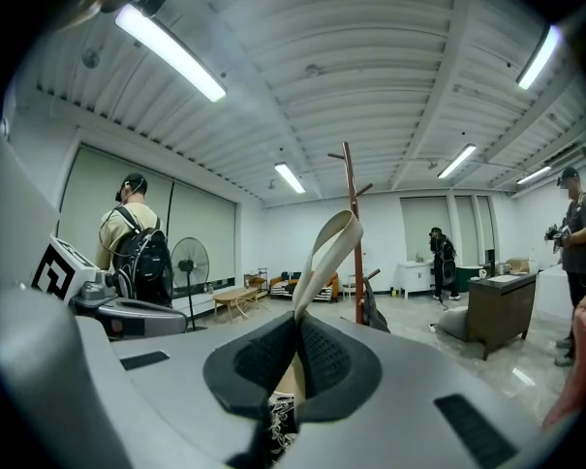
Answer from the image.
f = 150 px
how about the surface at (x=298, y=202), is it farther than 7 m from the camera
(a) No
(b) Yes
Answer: (a)
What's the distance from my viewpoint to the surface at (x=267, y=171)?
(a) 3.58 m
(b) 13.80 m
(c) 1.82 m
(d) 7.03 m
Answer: (a)
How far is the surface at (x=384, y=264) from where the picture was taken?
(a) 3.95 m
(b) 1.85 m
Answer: (a)
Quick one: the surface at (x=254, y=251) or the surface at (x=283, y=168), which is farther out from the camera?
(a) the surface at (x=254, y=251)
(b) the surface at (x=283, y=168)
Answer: (a)
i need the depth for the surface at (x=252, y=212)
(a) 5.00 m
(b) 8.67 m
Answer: (a)
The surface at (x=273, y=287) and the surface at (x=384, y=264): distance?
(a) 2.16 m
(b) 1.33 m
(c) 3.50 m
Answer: (c)
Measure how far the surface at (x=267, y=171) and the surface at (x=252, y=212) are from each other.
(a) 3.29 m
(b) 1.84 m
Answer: (b)
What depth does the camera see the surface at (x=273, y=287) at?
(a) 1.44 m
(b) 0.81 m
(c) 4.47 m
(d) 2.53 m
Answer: (c)
